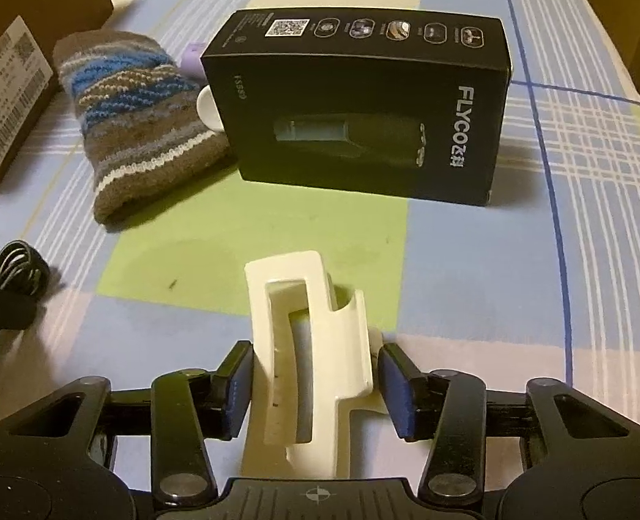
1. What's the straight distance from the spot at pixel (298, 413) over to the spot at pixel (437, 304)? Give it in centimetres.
8.0
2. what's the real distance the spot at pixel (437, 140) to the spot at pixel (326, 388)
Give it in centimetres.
11.4
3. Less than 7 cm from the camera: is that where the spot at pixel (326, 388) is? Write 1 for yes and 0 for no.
0
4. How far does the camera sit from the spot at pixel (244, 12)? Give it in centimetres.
19.4
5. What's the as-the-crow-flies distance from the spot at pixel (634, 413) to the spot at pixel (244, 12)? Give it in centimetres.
25.1
